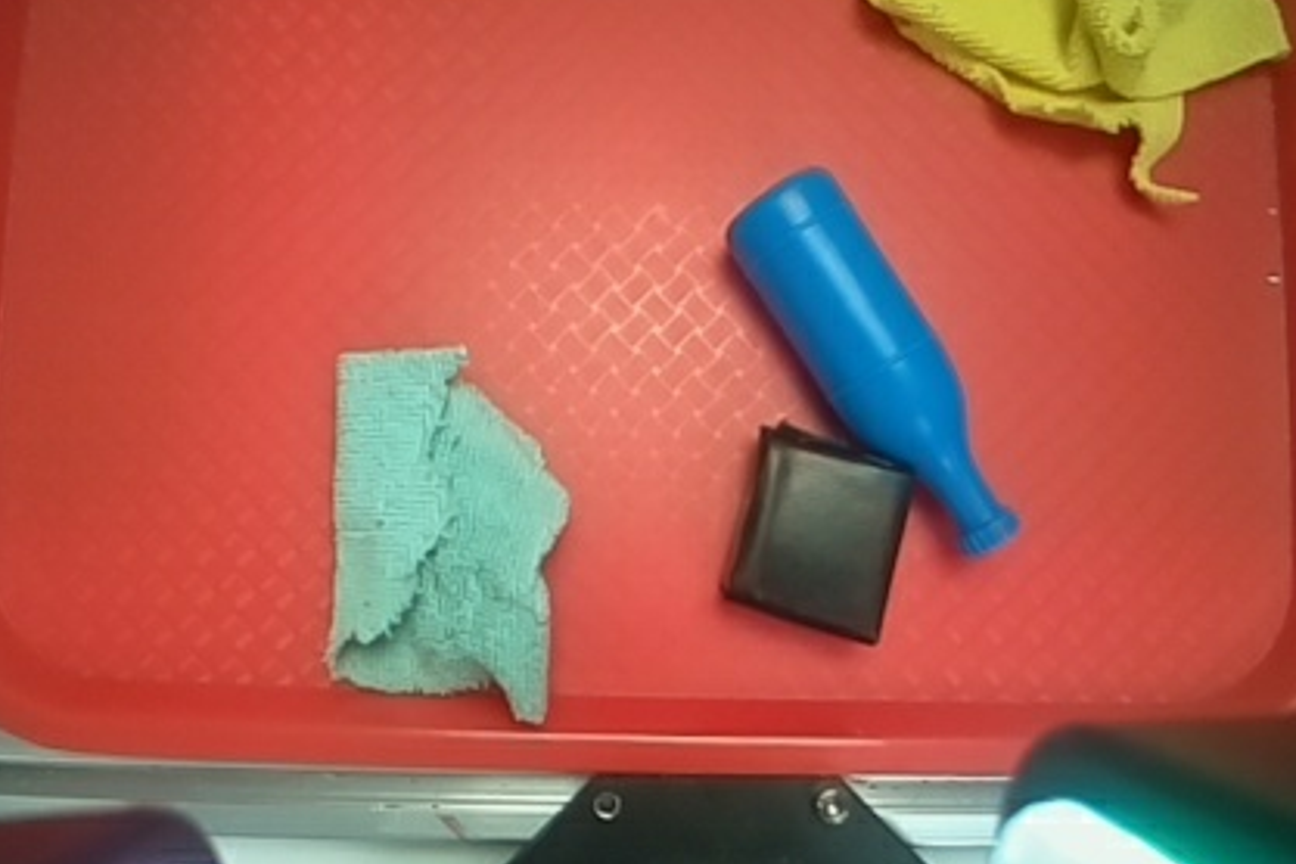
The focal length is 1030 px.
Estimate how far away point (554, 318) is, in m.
0.292
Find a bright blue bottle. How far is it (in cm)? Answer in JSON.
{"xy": [871, 355], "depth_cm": 26.5}
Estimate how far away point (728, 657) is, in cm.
28.8
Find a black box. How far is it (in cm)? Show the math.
Location: (815, 536)
Edges: (799, 623), (842, 445)
Apparent span = sqrt((842 - 799)**2 + (623 - 445)**2) = 183 px
Actual span ~ 4.8 cm
Distance = focal length * actual span / apparent span = 1030 * 4.8 / 183 = 27.0 cm
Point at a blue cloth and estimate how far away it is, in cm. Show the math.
Location: (439, 529)
Edges: (445, 695), (456, 350)
Apparent span = sqrt((456 - 445)**2 + (695 - 350)**2) = 345 px
Actual span ~ 9.2 cm
Distance = focal length * actual span / apparent span = 1030 * 9.2 / 345 = 27.5 cm
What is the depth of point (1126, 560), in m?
0.293
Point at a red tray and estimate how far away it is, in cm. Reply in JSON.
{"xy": [315, 66], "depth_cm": 29.5}
